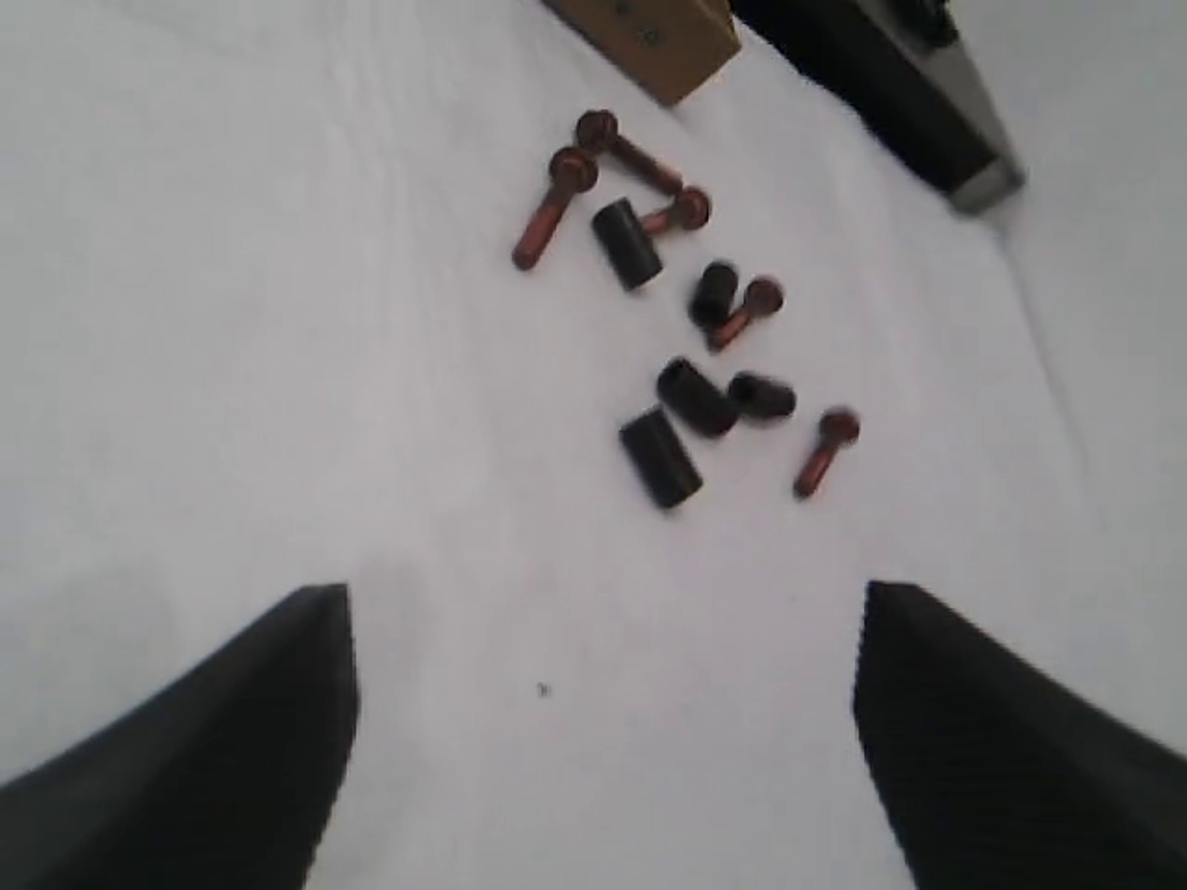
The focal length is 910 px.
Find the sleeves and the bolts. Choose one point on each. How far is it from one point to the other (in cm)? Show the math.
Sleeves: pixel (629, 247), depth: about 38.3 cm
Bolts: pixel (542, 221), depth: about 35.0 cm
Gap in the image plane: about 3.5 cm
Depth gap = 38.3 - 35.0 = 3.3 cm
Distance = sqrt(gap in the image plane^2 + depth gap^2) = sqrt(3.5^2 + 3.3^2) = 4.8 cm
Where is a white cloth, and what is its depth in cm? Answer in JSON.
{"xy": [225, 371], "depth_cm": 22.8}
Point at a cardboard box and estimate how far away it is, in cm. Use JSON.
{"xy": [653, 34], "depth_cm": 45.6}
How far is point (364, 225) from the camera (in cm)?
28.8
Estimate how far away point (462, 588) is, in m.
0.251
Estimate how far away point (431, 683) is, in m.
0.230
